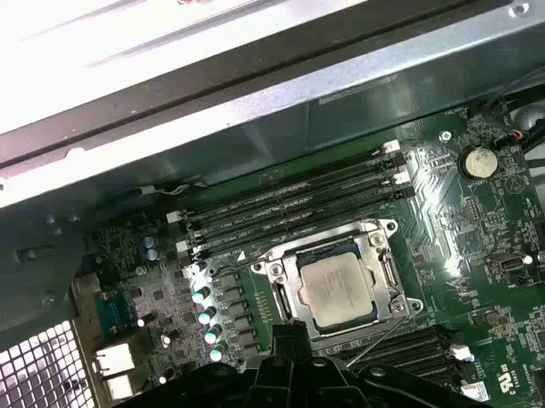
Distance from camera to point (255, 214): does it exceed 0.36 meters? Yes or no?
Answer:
no
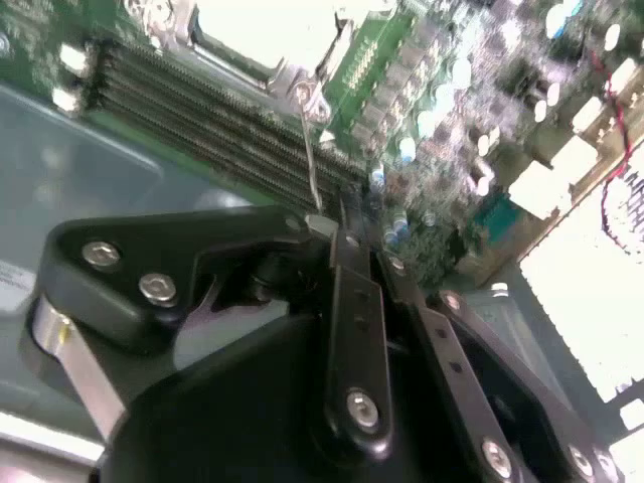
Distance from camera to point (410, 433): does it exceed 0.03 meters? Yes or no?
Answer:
yes
